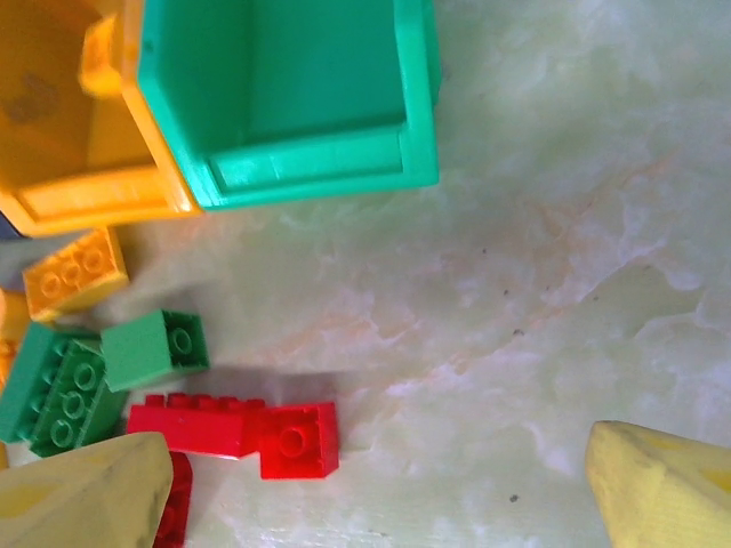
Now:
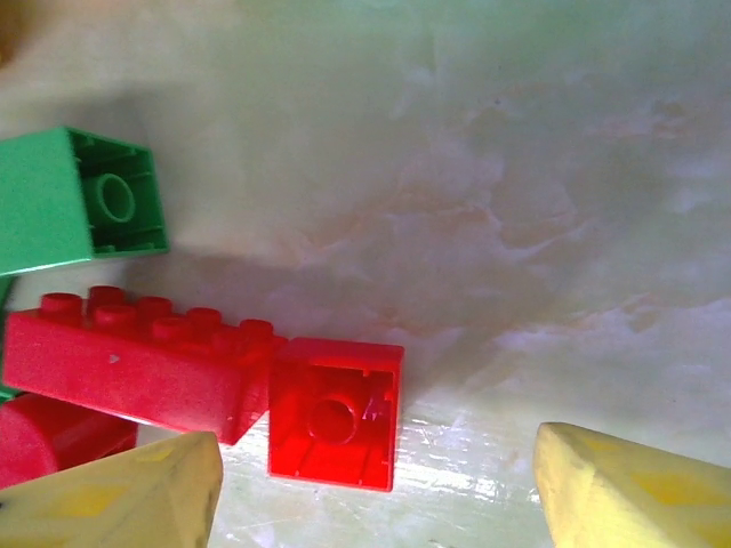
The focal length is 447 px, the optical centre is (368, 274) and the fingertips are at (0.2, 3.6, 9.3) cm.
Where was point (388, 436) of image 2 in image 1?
[320, 445]
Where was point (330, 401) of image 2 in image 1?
[290, 431]
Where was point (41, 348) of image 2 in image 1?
[144, 419]
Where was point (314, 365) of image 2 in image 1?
[279, 411]
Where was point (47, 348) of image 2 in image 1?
[147, 419]
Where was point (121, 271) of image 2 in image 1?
[185, 383]
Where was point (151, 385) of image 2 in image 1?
[199, 433]
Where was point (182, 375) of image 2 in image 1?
[214, 424]
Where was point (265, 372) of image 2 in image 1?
[257, 420]
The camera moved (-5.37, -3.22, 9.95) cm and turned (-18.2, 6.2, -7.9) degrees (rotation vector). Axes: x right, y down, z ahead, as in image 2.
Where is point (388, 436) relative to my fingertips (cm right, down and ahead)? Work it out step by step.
Same point in image 1: (320, 445)
Lens distortion: small
Corrected for the turn = (320, 445) rotated by (18.2, -6.2, 7.9) degrees = (262, 286)
Parallax in y = 286 − 436 = -150 px
Pixels from centre = 286 − 274 = 12 px
Depth = (focal length × move down − pixels from centre × move ahead) / parallax = (447 × (-3.22) − 12 × 9.95) / (-150) = (-1439.34 − 119.4) / (-150) = -1558.74 / (-150) = 10.4 cm
Right of the camera = (x − centre x) × depth / focal length = (388 − 368) × 10.4 / 447 = 0.5 cm
Down from the camera = (y − centre y) × depth / focal length = (436 − 274) × 10.4 / 447 = 3.8 cm
Offset = (right, down, depth) − fingertips = (0.5, 3.8, 10.4) − (0.2, 3.6, 9.3) = (0.3, 0.2, 1.1) cm
Is that point where the fingertips would close? maybe
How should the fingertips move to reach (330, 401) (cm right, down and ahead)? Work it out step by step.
Same point in image 1: (290, 431)
Lens distortion: small
Corrected for the turn = (290, 431) rotated by (18.2, -6.2, 7.9) degrees = (234, 270)
Parallax in y = 270 − 401 = -131 px
Pixels from centre = 270 − 274 = -4 px
Depth = (focal length × move down − pixels from centre × move ahead) / parallax = (447 × (-3.22) − (-4) × 9.95) / (-131) = (-1439.34 − (-39.8)) / (-131) = -1399.54 / (-131) = 10.7 cm
Right of the camera = (x − centre x) × depth / focal length = (330 − 368) × 10.7 / 447 = -0.9 cm
Down from the camera = (y − centre y) × depth / focal length = (401 − 274) × 10.7 / 447 = 3.0 cm
Offset = (right, down, depth) − fingertips = (-0.9, 3.0, 10.7) − (0.2, 3.6, 9.3) = (-1.1, -0.6, 1.4) cm
Is that point where the fingertips would close? no
